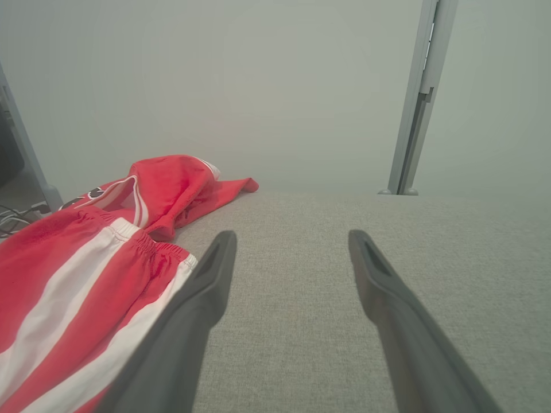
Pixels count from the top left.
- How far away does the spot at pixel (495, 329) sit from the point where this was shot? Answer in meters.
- About 0.210 m from the camera.
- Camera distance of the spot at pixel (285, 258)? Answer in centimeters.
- It's about 29.4 cm away.
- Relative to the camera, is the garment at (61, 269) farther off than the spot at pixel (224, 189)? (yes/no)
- no
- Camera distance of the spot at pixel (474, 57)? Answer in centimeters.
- Around 58.5 cm.
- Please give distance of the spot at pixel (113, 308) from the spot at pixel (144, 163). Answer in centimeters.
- Around 20.7 cm, point to point.
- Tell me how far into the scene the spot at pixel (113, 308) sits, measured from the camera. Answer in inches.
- About 8.4 in.
